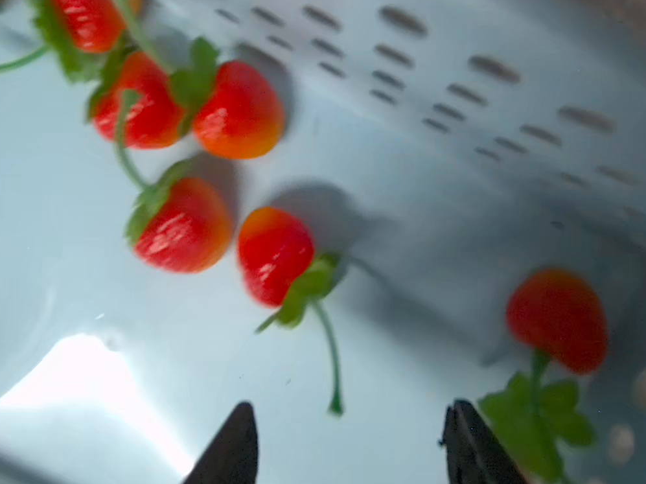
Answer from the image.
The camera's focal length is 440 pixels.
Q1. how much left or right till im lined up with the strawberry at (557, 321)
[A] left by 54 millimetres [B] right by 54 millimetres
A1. B

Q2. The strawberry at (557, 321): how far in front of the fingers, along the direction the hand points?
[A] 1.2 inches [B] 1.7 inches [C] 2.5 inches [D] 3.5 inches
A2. A

